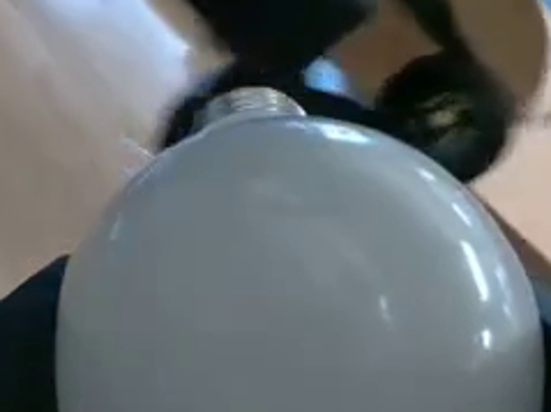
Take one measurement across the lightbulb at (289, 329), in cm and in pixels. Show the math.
Real span ≈ 5.1 cm
Opposite edges: (56, 329), (540, 329)
Apparent span = 540 - 56 = 484 px
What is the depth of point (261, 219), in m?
0.07
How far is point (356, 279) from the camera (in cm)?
7.2
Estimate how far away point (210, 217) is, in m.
0.08
